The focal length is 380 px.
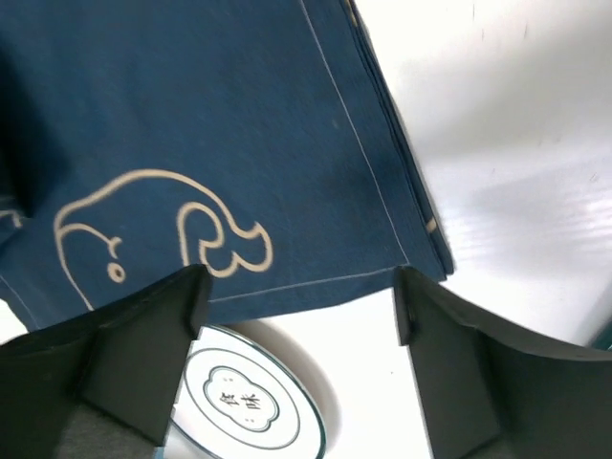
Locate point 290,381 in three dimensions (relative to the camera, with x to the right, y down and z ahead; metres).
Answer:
(-0.019, 0.122, 0.296)

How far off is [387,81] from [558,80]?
7.2cm

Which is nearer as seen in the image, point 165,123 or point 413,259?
point 413,259

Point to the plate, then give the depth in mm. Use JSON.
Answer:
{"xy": [244, 406], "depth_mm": 335}

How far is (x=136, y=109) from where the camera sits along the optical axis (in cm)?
23.8

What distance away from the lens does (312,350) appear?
0.277 metres

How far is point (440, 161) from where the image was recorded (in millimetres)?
187

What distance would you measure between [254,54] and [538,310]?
0.670ft

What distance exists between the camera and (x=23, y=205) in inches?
12.87

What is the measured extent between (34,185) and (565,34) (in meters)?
0.373

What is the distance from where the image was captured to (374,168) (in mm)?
199

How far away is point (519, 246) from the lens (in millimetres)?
190

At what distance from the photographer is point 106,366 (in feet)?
0.274

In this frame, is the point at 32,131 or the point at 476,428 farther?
the point at 32,131

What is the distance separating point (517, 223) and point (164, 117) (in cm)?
21.1

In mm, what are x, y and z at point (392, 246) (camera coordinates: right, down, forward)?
(45, 11, 215)

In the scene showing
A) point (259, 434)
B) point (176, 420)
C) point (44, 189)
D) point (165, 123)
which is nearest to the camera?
point (165, 123)

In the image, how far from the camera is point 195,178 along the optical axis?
0.246 m
